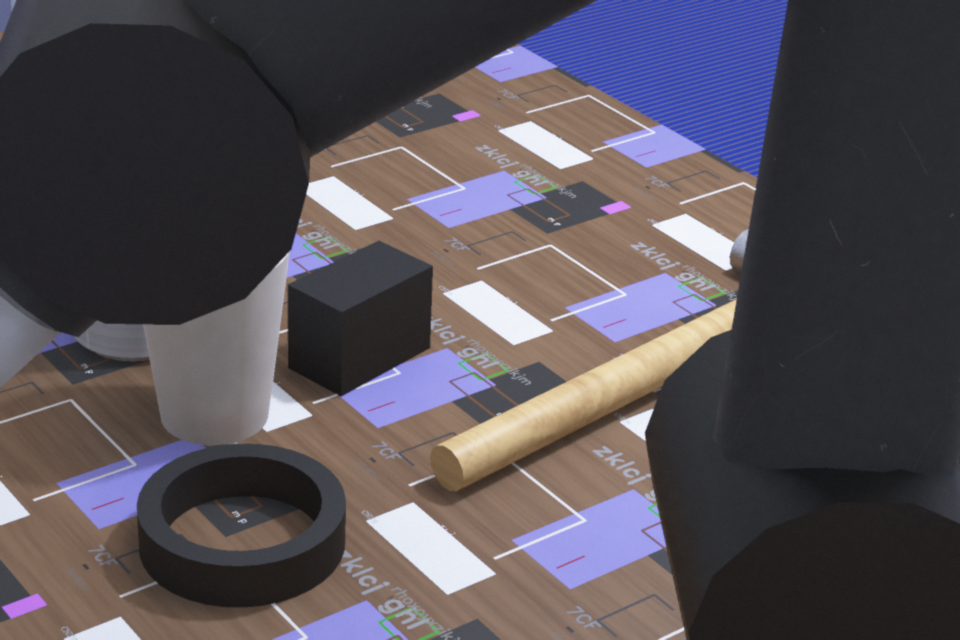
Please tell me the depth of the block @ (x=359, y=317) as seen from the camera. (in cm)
106.4 cm
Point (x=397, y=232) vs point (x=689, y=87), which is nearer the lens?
Point (x=397, y=232)
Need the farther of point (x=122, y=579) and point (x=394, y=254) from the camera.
Point (x=394, y=254)
